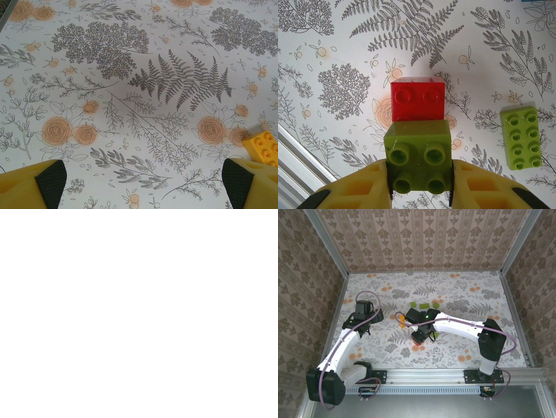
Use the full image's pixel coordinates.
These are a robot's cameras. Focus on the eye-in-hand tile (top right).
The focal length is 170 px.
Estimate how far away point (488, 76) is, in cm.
16.6
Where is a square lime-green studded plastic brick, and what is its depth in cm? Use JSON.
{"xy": [417, 152], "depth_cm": 8.1}
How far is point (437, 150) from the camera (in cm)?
8.0
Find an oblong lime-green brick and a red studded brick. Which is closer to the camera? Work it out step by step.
Oblong lime-green brick: pixel (520, 137), depth ≈ 16.3 cm
Red studded brick: pixel (417, 99), depth ≈ 9.6 cm
Compare the depths: 9.6 < 16.3
Closer to the camera: red studded brick
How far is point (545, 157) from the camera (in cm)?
18.0
